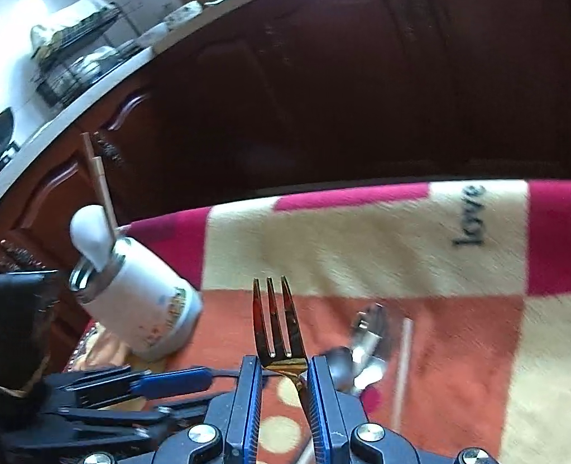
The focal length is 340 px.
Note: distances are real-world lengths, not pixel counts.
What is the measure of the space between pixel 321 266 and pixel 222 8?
864 mm

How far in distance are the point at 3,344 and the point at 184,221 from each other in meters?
0.33

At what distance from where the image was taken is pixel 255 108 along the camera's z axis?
1077 mm

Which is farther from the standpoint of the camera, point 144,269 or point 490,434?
point 144,269

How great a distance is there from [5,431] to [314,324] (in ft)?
0.83

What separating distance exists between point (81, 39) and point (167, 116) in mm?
633

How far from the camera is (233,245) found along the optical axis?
0.38m

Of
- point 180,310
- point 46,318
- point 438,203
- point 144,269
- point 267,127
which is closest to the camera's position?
point 46,318

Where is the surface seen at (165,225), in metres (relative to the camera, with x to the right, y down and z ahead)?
(-0.166, -0.012, 0.460)

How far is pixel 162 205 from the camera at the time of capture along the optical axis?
42.64 inches

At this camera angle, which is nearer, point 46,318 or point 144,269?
point 46,318

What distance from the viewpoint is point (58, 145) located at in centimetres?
77.5

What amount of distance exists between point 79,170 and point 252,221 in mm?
733

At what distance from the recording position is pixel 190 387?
0.744ft

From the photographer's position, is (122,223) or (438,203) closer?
(438,203)

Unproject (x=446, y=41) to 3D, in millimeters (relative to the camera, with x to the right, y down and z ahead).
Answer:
(382, -472, 675)

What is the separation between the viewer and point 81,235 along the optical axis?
32.6cm

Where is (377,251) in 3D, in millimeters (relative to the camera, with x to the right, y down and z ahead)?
(78, 16, 288)

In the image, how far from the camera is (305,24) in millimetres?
797

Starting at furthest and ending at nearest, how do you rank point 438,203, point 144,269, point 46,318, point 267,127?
point 267,127 > point 144,269 > point 438,203 > point 46,318

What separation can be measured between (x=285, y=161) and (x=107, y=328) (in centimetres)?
98.1

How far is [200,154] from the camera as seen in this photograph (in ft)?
4.02

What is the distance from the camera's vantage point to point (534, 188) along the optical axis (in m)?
0.22
